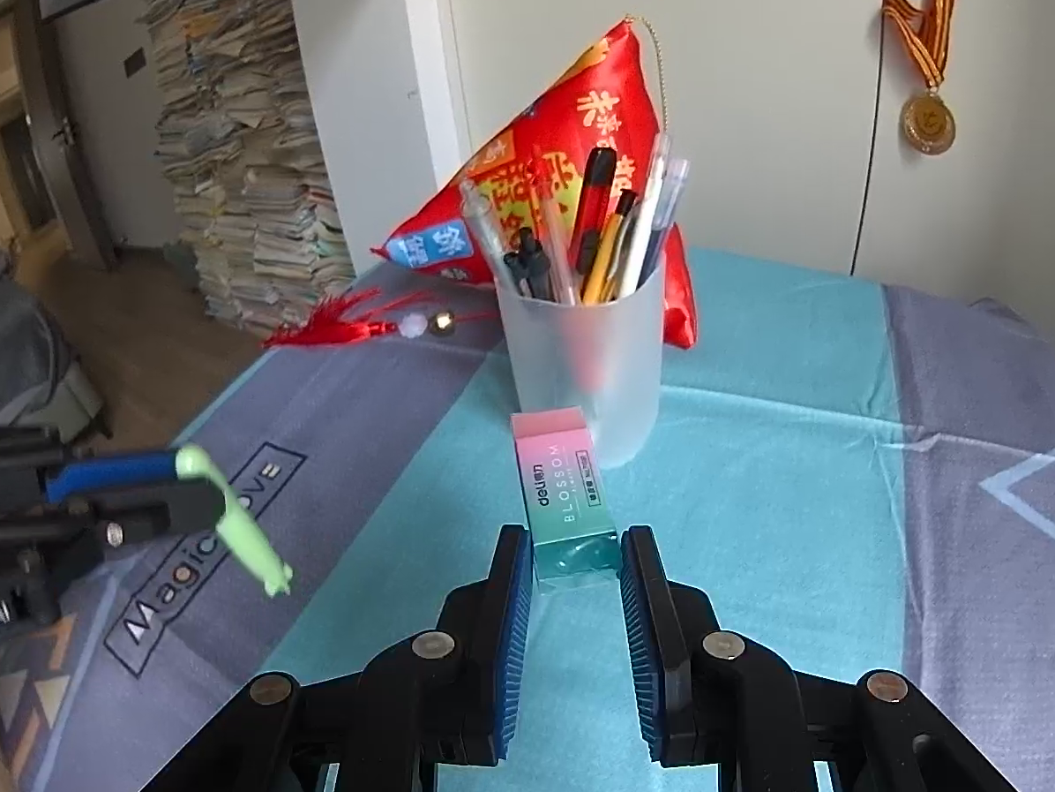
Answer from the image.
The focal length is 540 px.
### Jaw opening for the pink-teal Deli Blossom eraser? (in centimeters) No need to be exact. Answer in a sentence.
The pink-teal Deli Blossom eraser measures 2cm across.

### The blue tablecloth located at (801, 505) and the pink-teal Deli Blossom eraser: which one is nearer to the camera? Answer in a sentence.
Of the blue tablecloth and the pink-teal Deli Blossom eraser, the lower depth value goes to the pink-teal Deli Blossom eraser.

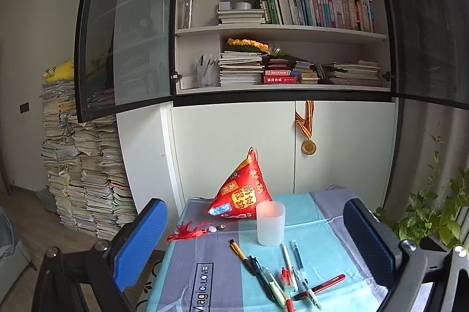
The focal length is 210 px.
### The red pyramid-shaped pouch and the empty frosted plastic cup: which one is nearer to the camera? Answer in a sentence.
Of the red pyramid-shaped pouch and the empty frosted plastic cup, the lower depth value goes to the empty frosted plastic cup.

